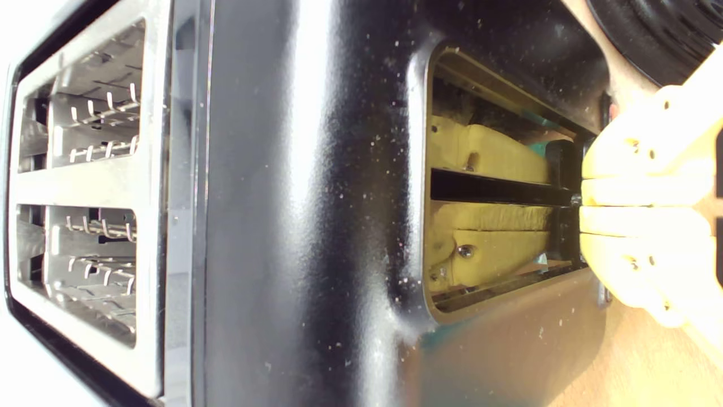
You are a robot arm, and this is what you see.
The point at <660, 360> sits 23.1cm from the camera.
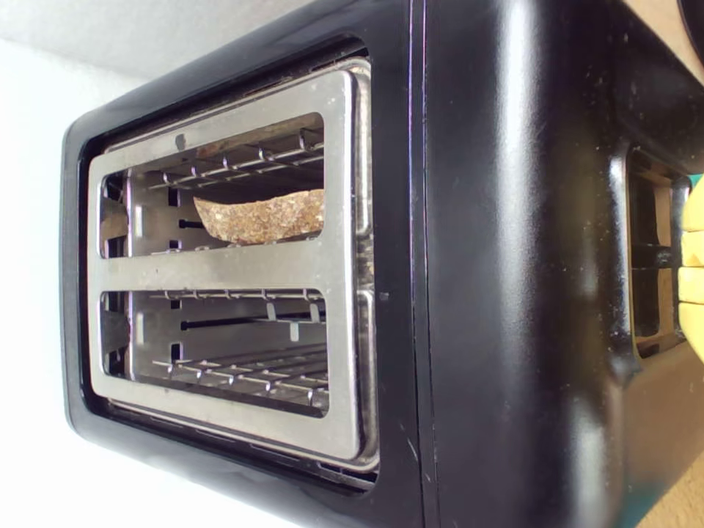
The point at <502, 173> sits 18.4cm from the camera.
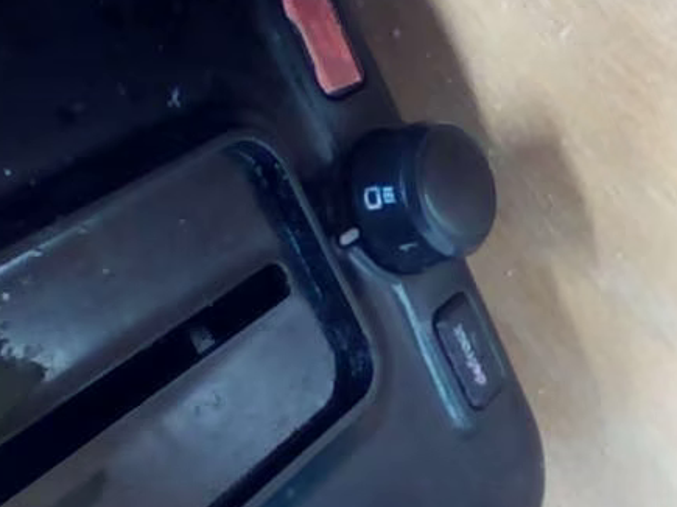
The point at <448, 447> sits 29.9cm from the camera.
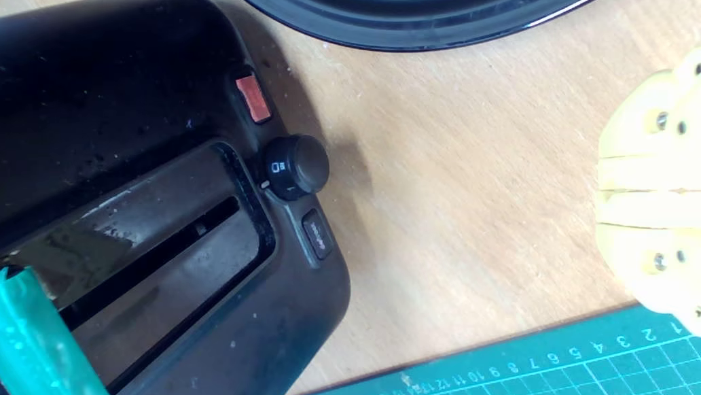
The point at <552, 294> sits 30.9cm from the camera.
